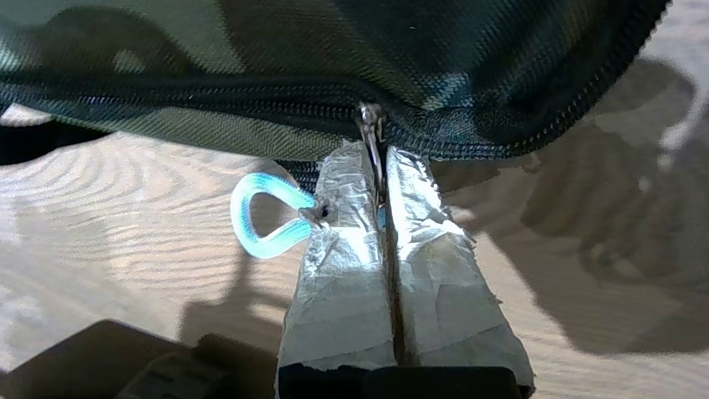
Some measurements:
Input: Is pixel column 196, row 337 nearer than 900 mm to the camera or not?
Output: yes
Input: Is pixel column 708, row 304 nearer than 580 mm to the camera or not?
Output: yes
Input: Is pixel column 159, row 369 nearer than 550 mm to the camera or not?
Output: yes
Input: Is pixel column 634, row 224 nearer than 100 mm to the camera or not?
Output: no
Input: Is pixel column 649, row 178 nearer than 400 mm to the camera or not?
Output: yes
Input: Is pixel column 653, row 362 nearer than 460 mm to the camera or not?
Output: yes
